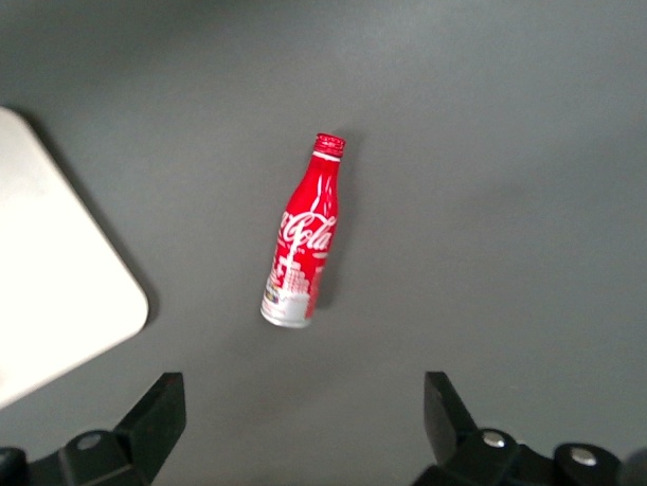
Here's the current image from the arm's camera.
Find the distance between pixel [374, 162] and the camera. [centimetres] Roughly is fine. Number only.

40

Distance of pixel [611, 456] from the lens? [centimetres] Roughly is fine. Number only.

9

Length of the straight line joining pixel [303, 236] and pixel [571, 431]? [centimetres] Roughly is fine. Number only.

39

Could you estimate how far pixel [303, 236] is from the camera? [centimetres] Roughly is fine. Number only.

37

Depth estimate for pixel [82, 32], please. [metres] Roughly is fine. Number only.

0.38

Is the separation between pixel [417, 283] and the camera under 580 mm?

Yes.

